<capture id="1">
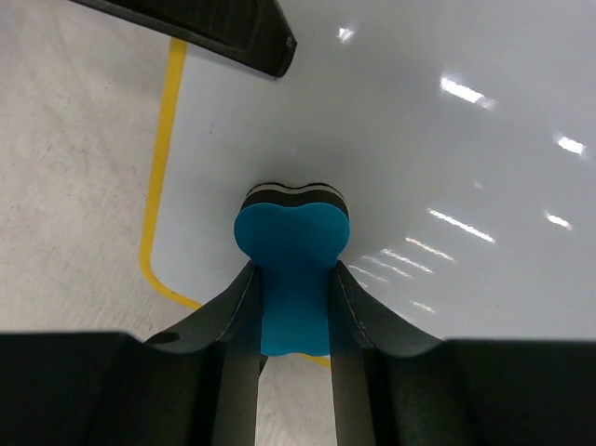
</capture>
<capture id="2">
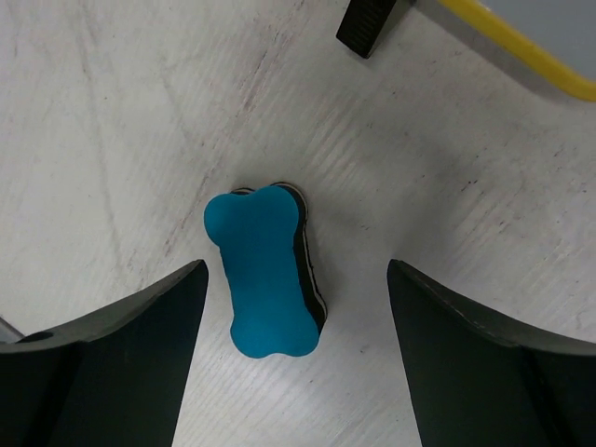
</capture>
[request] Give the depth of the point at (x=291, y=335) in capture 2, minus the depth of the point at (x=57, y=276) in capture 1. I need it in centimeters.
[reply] -5.6 cm
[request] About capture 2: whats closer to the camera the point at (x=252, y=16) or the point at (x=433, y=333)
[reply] The point at (x=433, y=333)
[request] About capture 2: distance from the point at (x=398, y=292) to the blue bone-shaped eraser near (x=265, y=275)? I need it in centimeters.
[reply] 5.2 cm
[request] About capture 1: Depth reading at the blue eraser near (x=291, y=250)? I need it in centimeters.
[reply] 13.5 cm
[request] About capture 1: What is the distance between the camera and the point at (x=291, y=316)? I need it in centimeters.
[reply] 14.5 cm
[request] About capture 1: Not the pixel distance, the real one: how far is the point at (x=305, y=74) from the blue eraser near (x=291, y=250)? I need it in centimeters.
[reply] 6.2 cm
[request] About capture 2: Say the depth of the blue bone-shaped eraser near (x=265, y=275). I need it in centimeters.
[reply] 14.7 cm
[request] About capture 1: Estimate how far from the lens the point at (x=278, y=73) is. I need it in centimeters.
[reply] 11.7 cm
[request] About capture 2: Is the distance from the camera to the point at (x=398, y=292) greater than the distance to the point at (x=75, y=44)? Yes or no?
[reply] No
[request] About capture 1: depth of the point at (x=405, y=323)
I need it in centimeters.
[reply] 8.5 cm
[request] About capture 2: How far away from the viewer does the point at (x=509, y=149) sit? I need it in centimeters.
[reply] 13.6 cm
